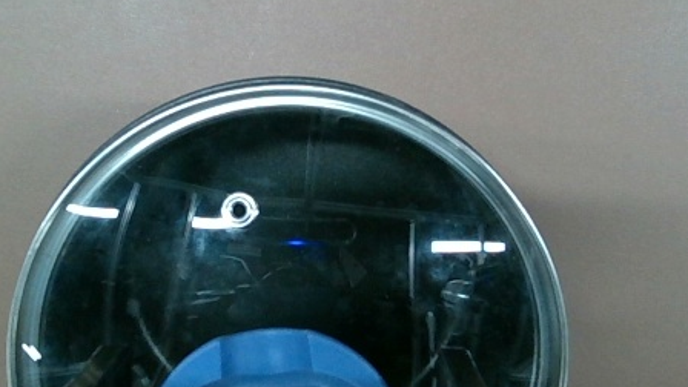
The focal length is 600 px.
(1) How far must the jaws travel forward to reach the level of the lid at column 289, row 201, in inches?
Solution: 0.6 inches ahead.
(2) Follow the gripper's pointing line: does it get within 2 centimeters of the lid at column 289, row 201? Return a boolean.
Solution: false
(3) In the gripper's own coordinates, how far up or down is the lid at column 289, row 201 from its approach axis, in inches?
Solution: You'd move 1.7 inches up.
